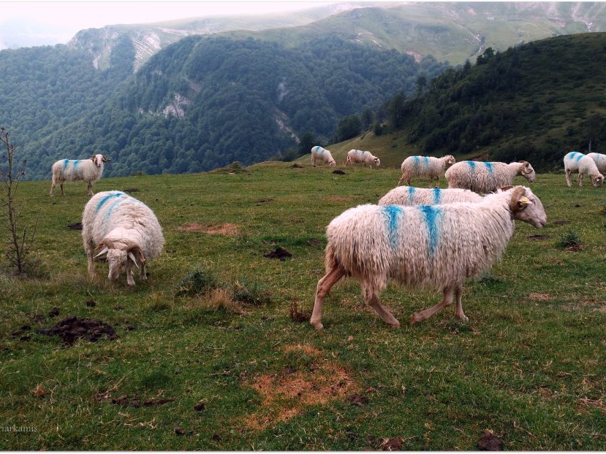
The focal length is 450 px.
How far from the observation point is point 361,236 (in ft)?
25.6

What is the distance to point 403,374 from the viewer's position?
6.16 metres

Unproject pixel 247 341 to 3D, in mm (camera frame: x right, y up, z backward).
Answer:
(-909, -1888, -7399)

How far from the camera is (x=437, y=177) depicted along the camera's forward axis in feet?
100

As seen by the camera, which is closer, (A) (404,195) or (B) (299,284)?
(B) (299,284)

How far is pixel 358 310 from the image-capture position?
353 inches

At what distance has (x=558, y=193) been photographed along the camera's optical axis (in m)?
23.3

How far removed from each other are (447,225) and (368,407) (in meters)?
4.03

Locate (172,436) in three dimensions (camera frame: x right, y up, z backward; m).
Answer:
(-1.46, -2.35, -5.06)

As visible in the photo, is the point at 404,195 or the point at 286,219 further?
the point at 286,219

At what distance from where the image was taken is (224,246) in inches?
575

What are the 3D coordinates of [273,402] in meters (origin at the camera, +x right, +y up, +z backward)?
(-0.37, -2.22, -5.66)

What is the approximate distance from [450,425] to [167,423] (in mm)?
3310

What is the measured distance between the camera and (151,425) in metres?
5.26

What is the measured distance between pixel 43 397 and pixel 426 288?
6.45m

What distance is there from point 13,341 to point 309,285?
233 inches

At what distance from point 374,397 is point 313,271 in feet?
20.6

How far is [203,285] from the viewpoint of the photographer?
32.0 ft

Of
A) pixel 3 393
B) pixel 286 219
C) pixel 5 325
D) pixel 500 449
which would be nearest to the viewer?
pixel 500 449

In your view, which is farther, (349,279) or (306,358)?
(349,279)

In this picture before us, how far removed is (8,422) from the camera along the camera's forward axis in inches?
205

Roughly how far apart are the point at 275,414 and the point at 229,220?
13807 millimetres

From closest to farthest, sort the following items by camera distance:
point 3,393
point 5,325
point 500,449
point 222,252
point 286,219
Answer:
1. point 500,449
2. point 3,393
3. point 5,325
4. point 222,252
5. point 286,219
